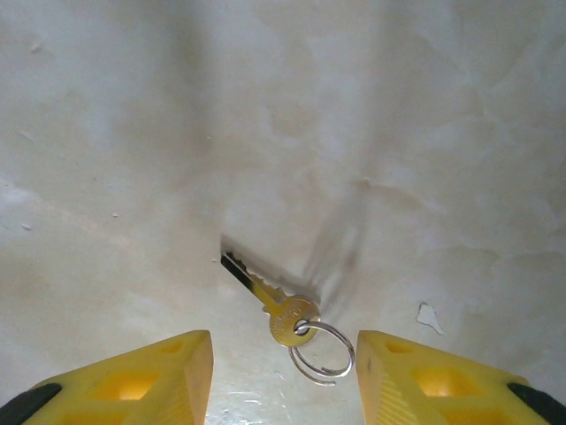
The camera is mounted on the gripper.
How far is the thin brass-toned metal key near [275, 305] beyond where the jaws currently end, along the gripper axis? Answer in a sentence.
Along the tool axis, the thin brass-toned metal key near [275, 305] sits beyond the tool tip by 1.2 centimeters.
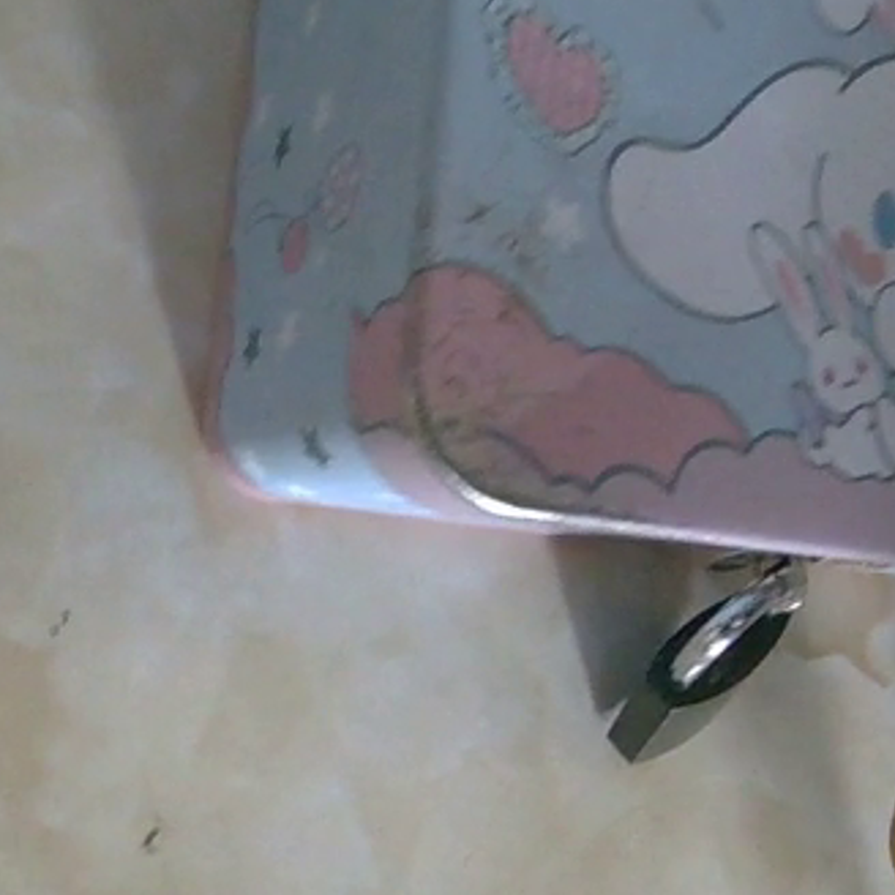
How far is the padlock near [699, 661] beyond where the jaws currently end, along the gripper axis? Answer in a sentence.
Along the tool axis, the padlock near [699, 661] sits beyond the tool tip by 6.9 centimeters.
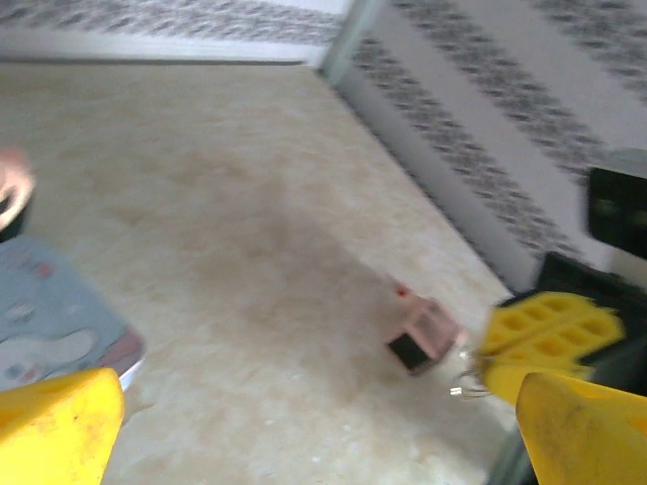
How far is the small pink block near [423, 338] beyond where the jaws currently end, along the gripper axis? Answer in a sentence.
Along the tool axis, the small pink block near [423, 338] sits beyond the tool tip by 28.6 centimeters.
